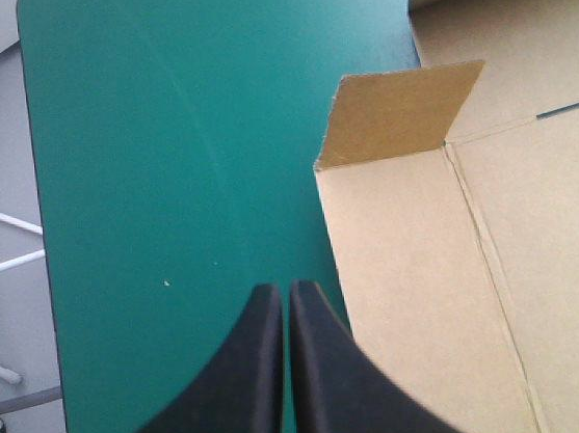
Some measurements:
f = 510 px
What's the camera's distance to the surface at (30, 363)? Round it. Don't use digits. Answer: fifty-eight inches
Is the camera closer to the surface at (61, 119) than to the surface at (180, 307)? Reply YES or NO. Answer: NO
how far is the surface at (40, 70) from the surface at (180, 307) in real life
Round it. Don't use digits. Answer: eleven inches
